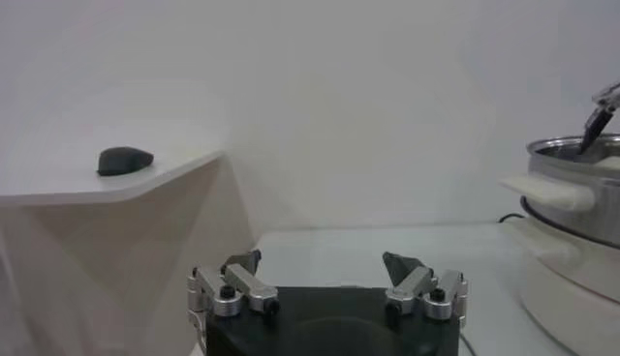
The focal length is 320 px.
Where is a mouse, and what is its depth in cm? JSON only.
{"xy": [121, 160], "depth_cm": 49.6}
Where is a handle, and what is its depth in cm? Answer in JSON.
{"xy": [569, 196], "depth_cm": 30.2}
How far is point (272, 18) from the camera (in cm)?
63.9
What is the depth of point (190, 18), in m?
0.65
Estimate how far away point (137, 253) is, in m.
0.82
